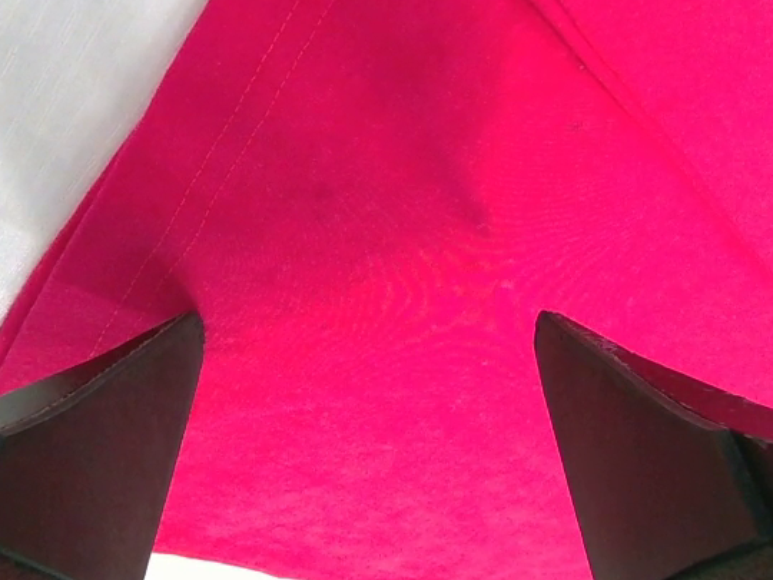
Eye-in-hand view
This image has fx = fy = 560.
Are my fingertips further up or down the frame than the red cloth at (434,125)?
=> Down
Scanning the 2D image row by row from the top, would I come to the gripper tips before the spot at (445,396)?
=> Yes
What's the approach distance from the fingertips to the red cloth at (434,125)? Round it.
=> 1 in
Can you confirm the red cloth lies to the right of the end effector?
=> Yes
